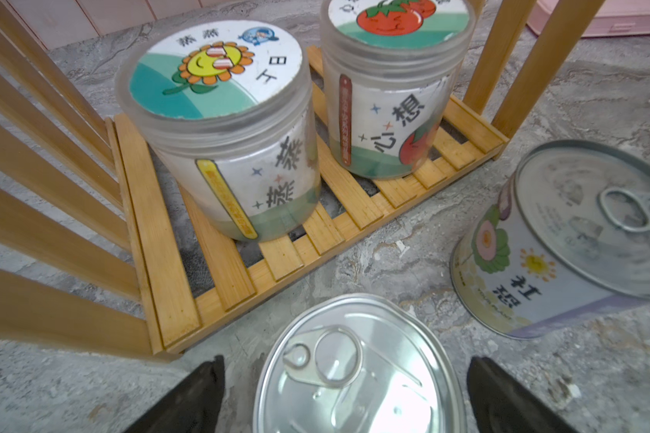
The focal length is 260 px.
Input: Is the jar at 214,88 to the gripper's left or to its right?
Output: left
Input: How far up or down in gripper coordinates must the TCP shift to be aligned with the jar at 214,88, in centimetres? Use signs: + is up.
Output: 8.5
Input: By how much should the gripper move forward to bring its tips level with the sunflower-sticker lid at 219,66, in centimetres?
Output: 6.6
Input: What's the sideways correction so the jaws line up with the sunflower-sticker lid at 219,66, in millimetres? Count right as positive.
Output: -54
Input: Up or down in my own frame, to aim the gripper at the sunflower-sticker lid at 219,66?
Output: up
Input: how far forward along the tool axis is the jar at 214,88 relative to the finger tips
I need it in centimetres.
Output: 5.3
